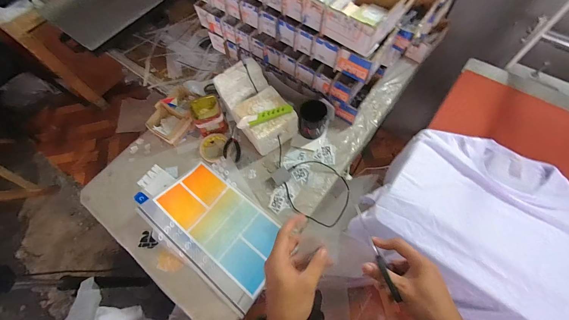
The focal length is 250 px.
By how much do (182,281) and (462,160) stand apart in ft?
2.444

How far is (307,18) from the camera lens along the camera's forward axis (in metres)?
0.639

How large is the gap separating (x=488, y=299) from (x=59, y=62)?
2.220m

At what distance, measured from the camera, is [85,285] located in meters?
0.692

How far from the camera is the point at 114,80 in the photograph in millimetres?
1764

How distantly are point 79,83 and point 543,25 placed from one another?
2256mm

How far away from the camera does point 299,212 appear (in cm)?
69.3

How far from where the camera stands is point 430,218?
1.793 ft

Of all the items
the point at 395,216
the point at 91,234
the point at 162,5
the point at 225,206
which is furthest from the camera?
the point at 91,234

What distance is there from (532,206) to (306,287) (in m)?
0.554

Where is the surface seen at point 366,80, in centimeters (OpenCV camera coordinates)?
(22.1, -21.4, 67.2)

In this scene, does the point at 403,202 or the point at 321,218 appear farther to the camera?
the point at 321,218

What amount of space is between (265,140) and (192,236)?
0.330 m

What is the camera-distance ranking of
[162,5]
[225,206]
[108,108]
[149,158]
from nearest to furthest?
1. [225,206]
2. [149,158]
3. [162,5]
4. [108,108]

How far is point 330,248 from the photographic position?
2.732 feet

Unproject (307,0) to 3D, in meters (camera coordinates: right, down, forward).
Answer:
(0.055, -0.383, 0.600)

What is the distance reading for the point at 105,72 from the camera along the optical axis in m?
1.709

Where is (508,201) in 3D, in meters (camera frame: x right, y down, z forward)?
(0.489, 0.090, 0.545)

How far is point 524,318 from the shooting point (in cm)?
47.6

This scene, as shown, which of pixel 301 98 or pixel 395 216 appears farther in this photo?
pixel 301 98

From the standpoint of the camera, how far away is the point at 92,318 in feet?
2.107

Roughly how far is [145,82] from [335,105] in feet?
2.451

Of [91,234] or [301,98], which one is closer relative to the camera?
[301,98]
